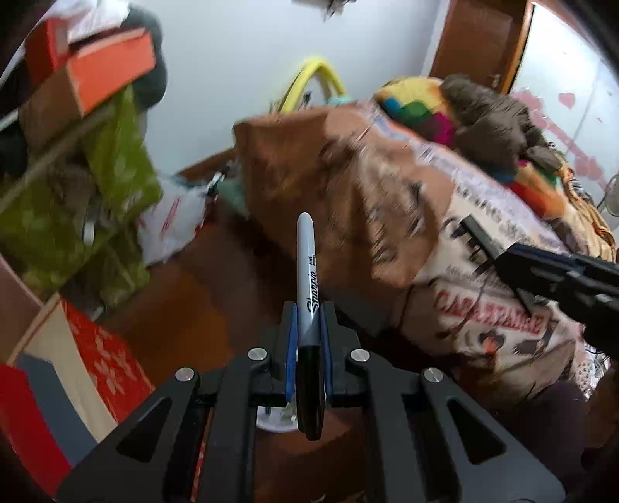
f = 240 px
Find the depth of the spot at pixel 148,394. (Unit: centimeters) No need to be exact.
about 39 centimeters
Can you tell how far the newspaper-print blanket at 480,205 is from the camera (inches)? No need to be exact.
about 15 inches
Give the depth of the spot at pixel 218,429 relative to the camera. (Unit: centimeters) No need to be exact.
about 4 centimeters
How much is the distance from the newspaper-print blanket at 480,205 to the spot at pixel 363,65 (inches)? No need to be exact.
about 63 inches
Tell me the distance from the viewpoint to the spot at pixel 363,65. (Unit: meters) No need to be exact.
about 1.34 meters
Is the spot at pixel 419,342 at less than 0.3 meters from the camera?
no
